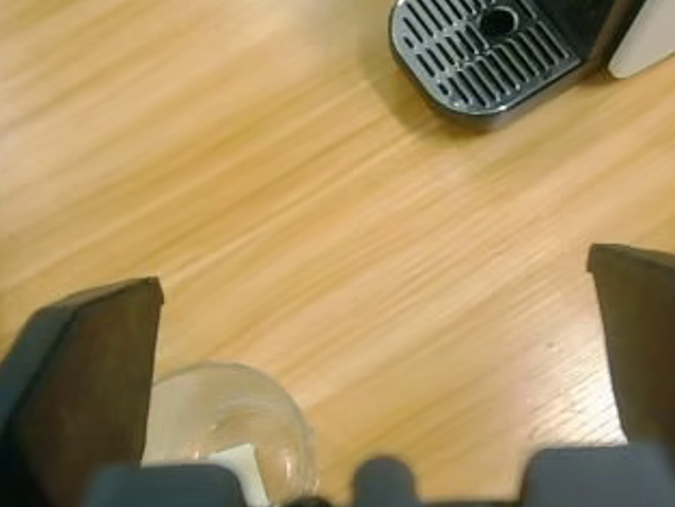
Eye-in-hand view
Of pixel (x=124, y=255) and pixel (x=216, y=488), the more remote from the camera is pixel (x=124, y=255).
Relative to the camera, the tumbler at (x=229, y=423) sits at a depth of 29.8 centimetres.
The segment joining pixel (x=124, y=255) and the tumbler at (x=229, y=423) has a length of 10.0 centimetres.
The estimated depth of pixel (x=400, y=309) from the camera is 31.2 centimetres.
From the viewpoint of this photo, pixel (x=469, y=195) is 33.1 centimetres away.
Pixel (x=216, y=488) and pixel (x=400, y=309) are 26.1 centimetres apart.
